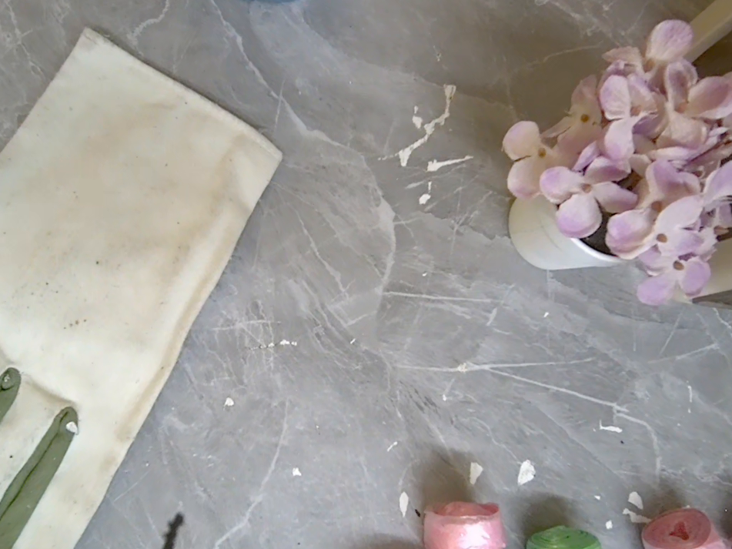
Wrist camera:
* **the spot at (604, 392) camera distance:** 31.5 centimetres
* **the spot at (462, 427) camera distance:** 29.1 centimetres
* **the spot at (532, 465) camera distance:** 29.6 centimetres
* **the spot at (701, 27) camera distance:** 33.2 centimetres
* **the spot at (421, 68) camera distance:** 33.3 centimetres
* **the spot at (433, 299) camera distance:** 30.4 centimetres
